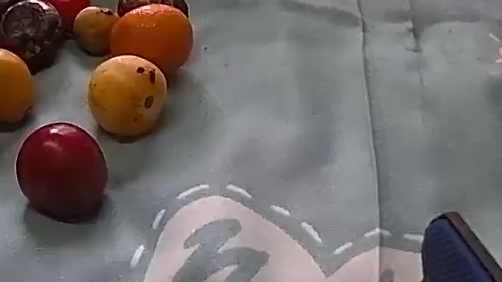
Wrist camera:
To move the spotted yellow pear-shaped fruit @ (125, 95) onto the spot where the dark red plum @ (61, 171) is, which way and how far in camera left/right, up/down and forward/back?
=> left 2.2 cm; down 2.9 cm; back 3.7 cm
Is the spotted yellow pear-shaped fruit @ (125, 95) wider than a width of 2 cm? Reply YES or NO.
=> YES
